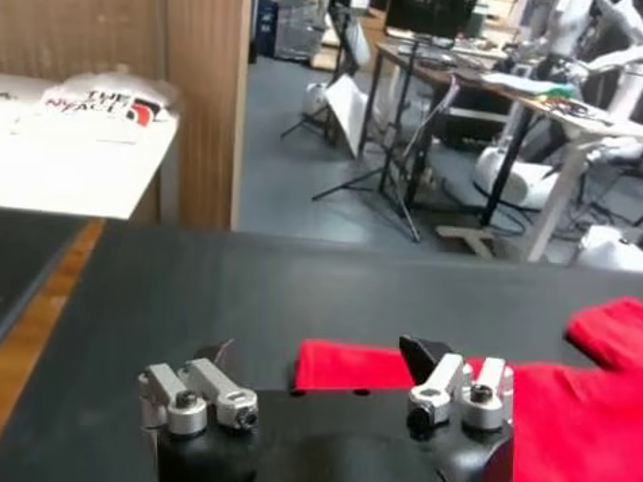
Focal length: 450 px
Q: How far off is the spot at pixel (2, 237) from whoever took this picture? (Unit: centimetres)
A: About 46 centimetres from the camera.
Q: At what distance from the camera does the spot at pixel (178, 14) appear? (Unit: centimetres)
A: Roughly 103 centimetres from the viewpoint.
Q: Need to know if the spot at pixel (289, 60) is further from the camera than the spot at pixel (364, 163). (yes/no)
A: yes
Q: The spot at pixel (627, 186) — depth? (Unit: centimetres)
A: Roughly 358 centimetres from the viewpoint.
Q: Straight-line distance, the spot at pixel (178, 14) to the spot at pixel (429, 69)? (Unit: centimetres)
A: Estimated: 149 centimetres.
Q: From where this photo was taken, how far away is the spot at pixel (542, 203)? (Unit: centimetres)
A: The spot at pixel (542, 203) sits about 284 centimetres away.
